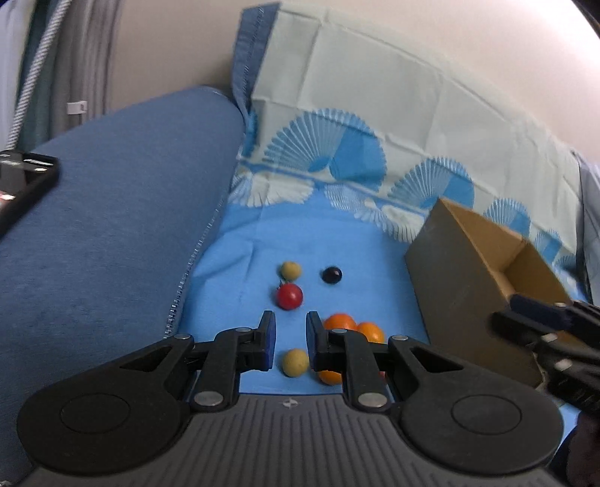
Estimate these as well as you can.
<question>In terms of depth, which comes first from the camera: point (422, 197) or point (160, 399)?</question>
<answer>Point (160, 399) is closest.</answer>
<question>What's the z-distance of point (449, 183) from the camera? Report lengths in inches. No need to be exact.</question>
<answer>Its depth is about 24 inches.</answer>
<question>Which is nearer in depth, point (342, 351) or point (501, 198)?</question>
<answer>That would be point (342, 351).</answer>
